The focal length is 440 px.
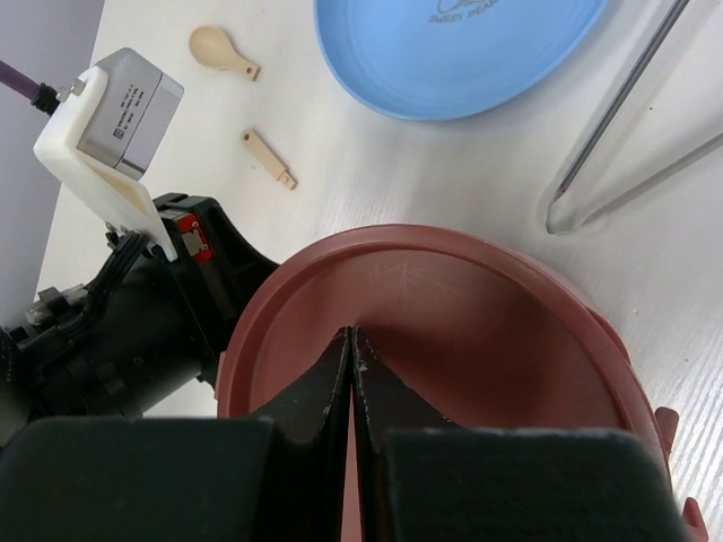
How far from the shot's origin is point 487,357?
13.1cm

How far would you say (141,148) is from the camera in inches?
6.59

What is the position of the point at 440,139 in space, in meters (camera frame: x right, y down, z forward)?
(0.053, -0.092, 0.301)

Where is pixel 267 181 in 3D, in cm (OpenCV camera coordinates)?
(-7.8, -7.8, 36.8)

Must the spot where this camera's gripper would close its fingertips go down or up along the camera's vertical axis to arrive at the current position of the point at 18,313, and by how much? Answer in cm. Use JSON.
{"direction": "down", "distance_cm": 3.0}

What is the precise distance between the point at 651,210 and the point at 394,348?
191 mm

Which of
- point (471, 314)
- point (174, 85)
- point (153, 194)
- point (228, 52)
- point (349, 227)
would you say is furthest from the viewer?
point (153, 194)

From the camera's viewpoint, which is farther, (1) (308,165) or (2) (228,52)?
(2) (228,52)

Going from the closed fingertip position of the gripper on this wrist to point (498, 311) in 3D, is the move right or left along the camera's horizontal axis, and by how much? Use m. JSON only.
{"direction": "right", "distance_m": 0.043}

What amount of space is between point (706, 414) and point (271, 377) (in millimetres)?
230

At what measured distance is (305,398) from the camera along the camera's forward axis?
0.088m

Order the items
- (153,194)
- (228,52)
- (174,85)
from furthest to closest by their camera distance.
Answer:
(153,194) → (228,52) → (174,85)

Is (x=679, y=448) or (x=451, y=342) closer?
(x=451, y=342)

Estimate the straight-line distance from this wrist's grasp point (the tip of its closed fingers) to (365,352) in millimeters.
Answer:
30

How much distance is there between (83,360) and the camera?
163 mm

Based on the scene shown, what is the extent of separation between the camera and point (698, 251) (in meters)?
0.235

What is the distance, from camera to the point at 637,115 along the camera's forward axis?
248 mm

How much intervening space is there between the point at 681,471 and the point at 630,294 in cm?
9.9

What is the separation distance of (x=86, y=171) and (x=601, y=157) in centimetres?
26.0

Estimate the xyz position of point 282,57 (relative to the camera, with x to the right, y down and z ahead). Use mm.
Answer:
(-64, -179, 362)

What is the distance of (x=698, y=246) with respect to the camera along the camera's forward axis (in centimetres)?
23.5

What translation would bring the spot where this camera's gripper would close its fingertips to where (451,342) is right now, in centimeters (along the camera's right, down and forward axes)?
(3.1, 0.1, -1.3)

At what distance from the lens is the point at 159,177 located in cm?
42.8

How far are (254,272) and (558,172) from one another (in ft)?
0.622

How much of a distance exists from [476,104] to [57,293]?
24.5 cm

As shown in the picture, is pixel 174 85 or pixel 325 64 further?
pixel 325 64

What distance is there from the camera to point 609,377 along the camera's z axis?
4.38 inches
